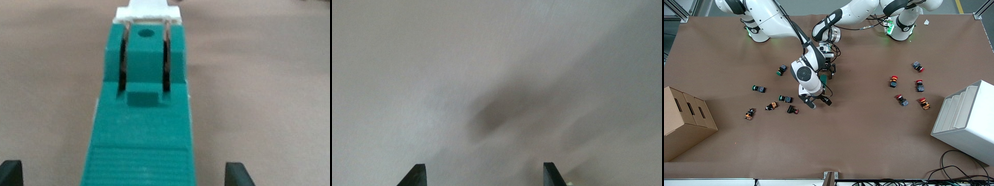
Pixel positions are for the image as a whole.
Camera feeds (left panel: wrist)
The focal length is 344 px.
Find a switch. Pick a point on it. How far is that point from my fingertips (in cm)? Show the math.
Where the fingertips would meet: at (123, 181), depth ≈ 16.4 cm
Switch: at (140, 137), depth ≈ 14.3 cm
Ahead = object depth - fingertip depth = 14.3 - 16.4 = -2.1 cm
Right of the fingertips ≈ 0.9 cm
Down from the fingertips ≈ -2.6 cm
Distance = sqrt(ahead^2 + right^2 + down^2) = sqrt((-2.1)^2 + 0.9^2 + (-2.6)^2) = 3.5 cm
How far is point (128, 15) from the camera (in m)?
0.201
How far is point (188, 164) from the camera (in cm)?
13.2
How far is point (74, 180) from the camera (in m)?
0.160
